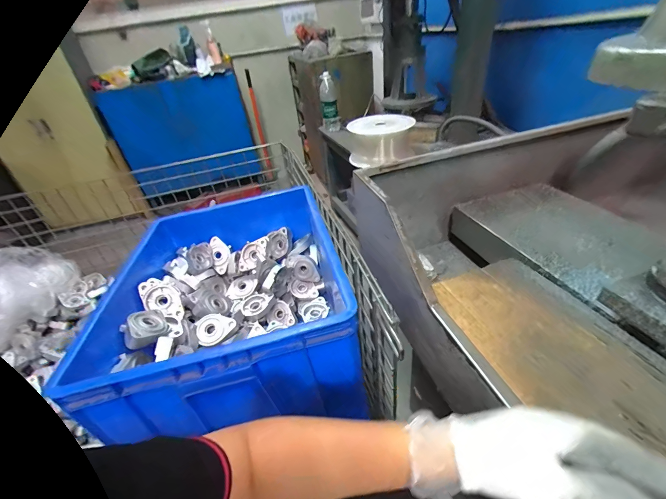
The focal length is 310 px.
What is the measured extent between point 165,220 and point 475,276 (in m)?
0.732

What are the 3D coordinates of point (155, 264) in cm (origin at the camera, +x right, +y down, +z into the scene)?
(-43.6, 3.7, 76.7)

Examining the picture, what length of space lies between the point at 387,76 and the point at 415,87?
27.7 cm

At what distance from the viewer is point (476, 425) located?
260mm

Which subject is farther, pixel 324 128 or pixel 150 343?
pixel 324 128

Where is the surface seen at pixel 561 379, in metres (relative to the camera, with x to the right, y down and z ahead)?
(0.268, 0.152, 0.367)

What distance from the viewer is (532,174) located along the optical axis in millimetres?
821

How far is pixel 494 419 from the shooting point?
259 mm

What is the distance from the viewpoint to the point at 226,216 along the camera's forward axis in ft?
2.822

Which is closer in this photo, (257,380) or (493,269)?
(257,380)

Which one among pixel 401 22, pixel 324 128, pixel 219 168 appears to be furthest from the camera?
pixel 324 128

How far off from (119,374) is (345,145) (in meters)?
1.526

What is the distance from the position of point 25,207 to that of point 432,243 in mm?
1291

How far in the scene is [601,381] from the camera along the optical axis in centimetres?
35.5

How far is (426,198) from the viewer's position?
75.6cm

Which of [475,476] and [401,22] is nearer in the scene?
[475,476]

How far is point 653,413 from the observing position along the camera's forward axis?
31.9 centimetres

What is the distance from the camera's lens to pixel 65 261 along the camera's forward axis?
1139 millimetres

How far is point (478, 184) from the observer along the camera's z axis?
0.758 m

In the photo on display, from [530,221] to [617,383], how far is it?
1.295 ft

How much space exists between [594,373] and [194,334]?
642 mm

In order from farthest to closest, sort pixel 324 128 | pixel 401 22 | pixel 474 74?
pixel 324 128 → pixel 401 22 → pixel 474 74

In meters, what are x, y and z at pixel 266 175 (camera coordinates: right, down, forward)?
(-0.275, -0.307, 1.292)
